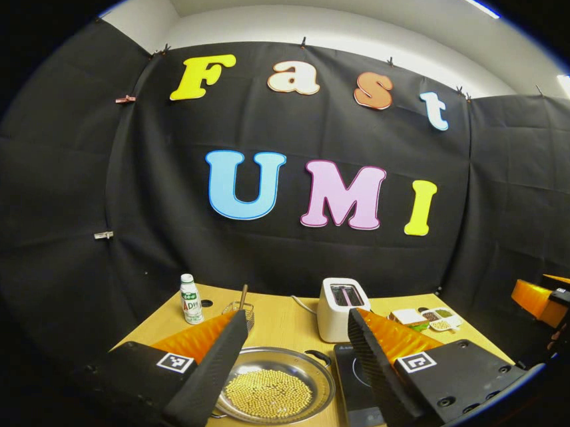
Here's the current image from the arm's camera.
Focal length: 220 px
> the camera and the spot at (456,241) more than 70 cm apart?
Yep.
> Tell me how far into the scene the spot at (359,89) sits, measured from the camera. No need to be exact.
84 cm.
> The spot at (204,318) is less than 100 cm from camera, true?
Yep.
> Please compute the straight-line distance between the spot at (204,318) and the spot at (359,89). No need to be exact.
128 cm.
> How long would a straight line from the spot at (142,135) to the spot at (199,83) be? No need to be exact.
41 cm.
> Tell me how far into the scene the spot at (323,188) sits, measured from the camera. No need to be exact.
89 cm.
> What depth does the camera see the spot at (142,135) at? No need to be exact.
83 cm.
